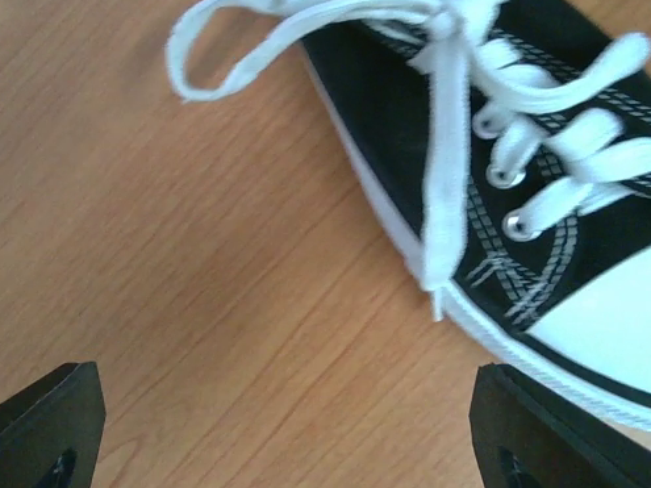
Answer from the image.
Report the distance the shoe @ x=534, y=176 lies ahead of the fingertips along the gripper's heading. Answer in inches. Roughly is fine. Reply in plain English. Measured along the approach axis, the fingertips are short of the shoe @ x=534, y=176 by 3 in.
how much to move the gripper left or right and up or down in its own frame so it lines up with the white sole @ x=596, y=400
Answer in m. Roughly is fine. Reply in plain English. The alignment correction needed for the white sole @ x=596, y=400 in gripper coordinates is 0.09 m right and 0.04 m down.
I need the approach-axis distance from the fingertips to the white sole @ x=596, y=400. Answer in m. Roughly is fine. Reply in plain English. Measured along the approach axis, the fingertips are short of the white sole @ x=596, y=400 by 0.04 m.
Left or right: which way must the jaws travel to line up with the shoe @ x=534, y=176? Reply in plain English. The shoe @ x=534, y=176 is positioned to the gripper's right.
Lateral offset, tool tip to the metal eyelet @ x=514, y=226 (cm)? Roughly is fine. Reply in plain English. Measured left/right from the fingertips, the metal eyelet @ x=514, y=226 sits 7 cm right.
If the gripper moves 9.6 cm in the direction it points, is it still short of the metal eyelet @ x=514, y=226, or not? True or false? False
